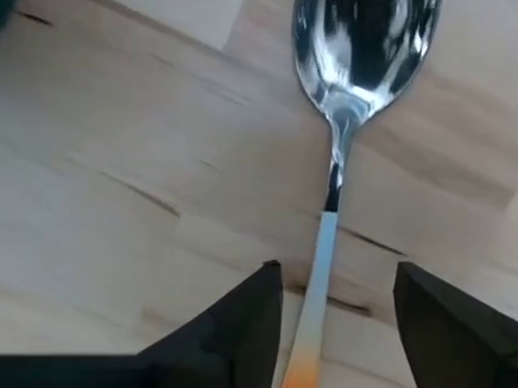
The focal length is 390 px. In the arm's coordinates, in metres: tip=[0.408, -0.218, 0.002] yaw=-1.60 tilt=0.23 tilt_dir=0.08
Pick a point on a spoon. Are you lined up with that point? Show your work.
Spoon: pixel (364, 70)
Where the gripper would land: (340, 276)
Error right in the picture ≈ 0.005 m
Error up in the picture ≈ 0.058 m
Picture right, in the arm's axes = (cos(yaw), sin(yaw)) = (cos(-1.60), sin(-1.60)) = (-0.029, -1.000)
Picture up, in the arm's axes = (-sin(yaw), cos(yaw)) = (1.000, -0.029)
Move = error right × picture right + error up × picture up = 0.005 × (-0.029, -1.000) + 0.058 × (1.000, -0.029) = (0.058, -0.007) m
New position = tip + move = (0.408, -0.218) + (0.058, -0.007) = (0.466, -0.225) m
Distance to move = √(0.058² + (-0.007)²) = 0.058 m
Lined up (within 0.02 m)? 0.058 ≥ 0.02, so no
